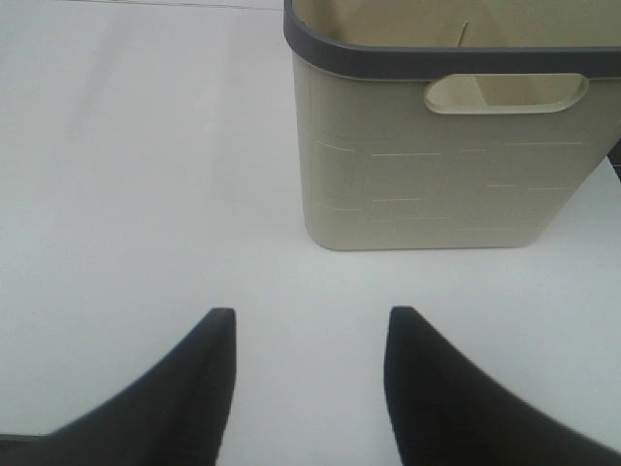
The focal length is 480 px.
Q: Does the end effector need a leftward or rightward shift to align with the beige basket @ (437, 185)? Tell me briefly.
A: To center on the beige basket @ (437, 185), the arm must translate right.
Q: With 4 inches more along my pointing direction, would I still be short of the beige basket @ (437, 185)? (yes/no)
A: yes
